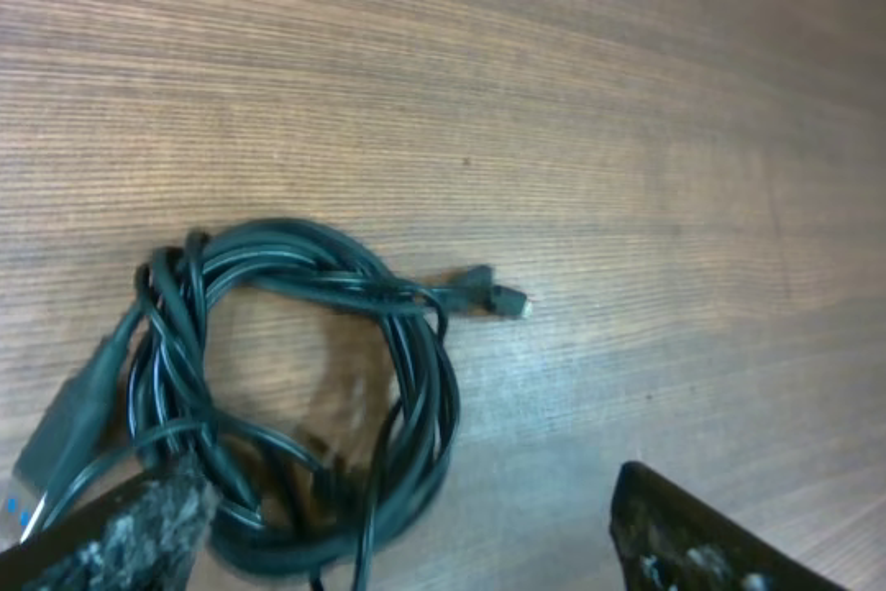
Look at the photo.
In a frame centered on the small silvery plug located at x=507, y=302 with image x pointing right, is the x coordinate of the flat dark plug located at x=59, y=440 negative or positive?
negative
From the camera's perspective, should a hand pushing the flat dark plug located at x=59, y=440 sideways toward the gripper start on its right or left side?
left
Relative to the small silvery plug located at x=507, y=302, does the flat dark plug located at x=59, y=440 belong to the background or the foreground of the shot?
the foreground
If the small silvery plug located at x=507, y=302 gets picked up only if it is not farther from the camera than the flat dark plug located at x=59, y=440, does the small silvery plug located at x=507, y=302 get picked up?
no
